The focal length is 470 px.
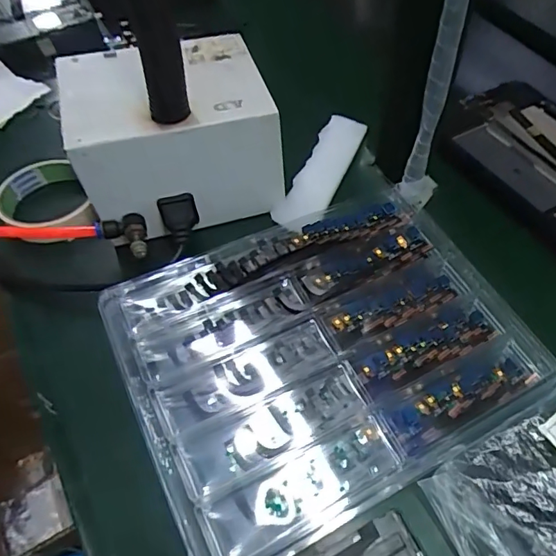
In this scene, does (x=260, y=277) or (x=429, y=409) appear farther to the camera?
(x=260, y=277)

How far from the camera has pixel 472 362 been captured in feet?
1.08

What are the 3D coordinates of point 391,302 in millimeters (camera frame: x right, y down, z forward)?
(91, 20, 363)

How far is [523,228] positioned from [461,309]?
17.5 centimetres

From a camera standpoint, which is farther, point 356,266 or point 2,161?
point 2,161

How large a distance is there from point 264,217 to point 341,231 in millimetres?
87

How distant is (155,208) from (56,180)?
14.5 centimetres

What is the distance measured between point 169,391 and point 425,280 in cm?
21.2

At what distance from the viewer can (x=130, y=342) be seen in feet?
1.14

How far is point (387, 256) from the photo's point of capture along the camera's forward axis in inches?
15.25

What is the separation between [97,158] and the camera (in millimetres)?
365

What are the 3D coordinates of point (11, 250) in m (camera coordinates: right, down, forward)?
(-0.233, -0.022, 0.460)

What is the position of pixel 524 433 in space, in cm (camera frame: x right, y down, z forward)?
(16.3, 10.3, 28.7)

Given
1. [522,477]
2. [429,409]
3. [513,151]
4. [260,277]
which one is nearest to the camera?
[522,477]

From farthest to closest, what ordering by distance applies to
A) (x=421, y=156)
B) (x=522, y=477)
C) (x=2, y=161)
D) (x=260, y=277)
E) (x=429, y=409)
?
(x=2, y=161)
(x=421, y=156)
(x=260, y=277)
(x=429, y=409)
(x=522, y=477)

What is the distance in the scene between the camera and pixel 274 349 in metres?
0.34

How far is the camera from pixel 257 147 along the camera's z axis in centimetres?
39.6

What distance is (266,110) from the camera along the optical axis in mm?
375

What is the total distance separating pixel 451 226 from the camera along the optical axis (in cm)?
48.7

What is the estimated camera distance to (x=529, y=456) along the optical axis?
0.28 metres

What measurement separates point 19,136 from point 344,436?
461 millimetres

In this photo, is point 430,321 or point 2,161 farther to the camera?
point 2,161

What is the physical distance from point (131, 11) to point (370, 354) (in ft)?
2.17
